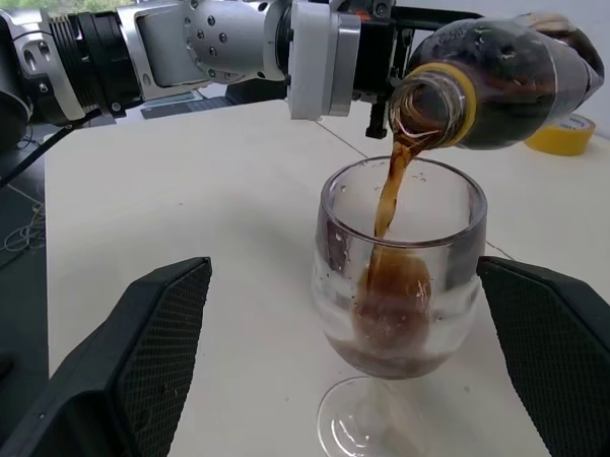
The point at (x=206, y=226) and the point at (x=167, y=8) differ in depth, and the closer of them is the point at (x=167, y=8).
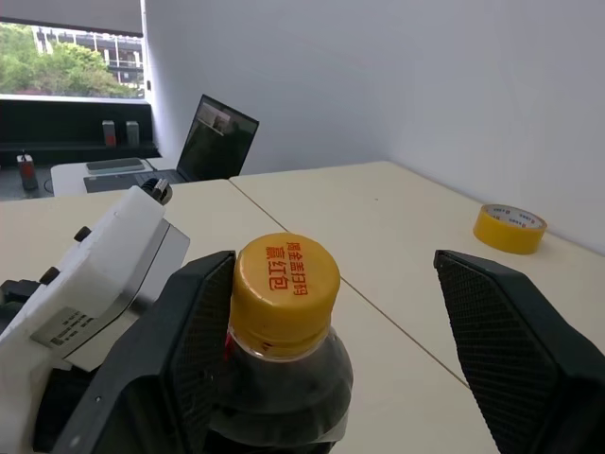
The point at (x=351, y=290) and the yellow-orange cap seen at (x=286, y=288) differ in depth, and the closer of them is the yellow-orange cap seen at (x=286, y=288).
